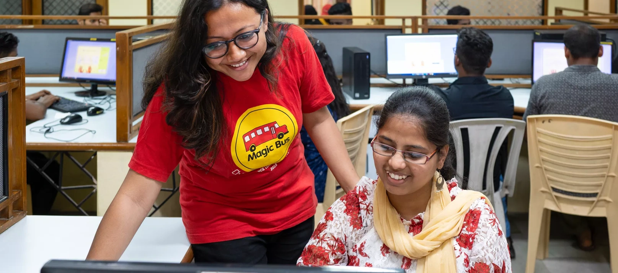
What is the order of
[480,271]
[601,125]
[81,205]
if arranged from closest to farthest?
[480,271] → [601,125] → [81,205]

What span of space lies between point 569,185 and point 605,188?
14 centimetres

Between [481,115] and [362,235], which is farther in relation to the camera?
[481,115]

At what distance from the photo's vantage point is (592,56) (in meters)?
2.77

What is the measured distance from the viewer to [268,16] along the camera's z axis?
124 centimetres

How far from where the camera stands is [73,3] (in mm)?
6555

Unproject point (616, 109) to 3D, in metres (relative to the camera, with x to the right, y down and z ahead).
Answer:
(1.40, -0.12, 2.60)

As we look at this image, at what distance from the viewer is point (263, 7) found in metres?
1.16

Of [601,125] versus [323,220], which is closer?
[323,220]

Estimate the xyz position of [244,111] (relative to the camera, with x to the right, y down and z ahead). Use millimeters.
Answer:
(-142, -54, 1254)

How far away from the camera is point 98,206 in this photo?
235cm

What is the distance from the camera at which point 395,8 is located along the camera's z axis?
262 inches

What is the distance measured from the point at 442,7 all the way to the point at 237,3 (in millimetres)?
5955

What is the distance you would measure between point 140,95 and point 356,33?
1.73 metres

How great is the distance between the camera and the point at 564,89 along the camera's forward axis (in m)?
2.67

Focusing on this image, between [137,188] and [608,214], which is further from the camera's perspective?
[608,214]

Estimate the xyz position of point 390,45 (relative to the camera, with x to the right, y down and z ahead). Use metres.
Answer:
(0.54, -0.60, 3.77)

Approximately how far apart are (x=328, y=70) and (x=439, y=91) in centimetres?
52

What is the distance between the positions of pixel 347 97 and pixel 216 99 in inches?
91.3

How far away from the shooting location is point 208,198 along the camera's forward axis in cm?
134

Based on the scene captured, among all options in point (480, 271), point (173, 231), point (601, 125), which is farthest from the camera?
point (601, 125)

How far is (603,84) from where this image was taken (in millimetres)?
2621

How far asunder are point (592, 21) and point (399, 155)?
3979 millimetres
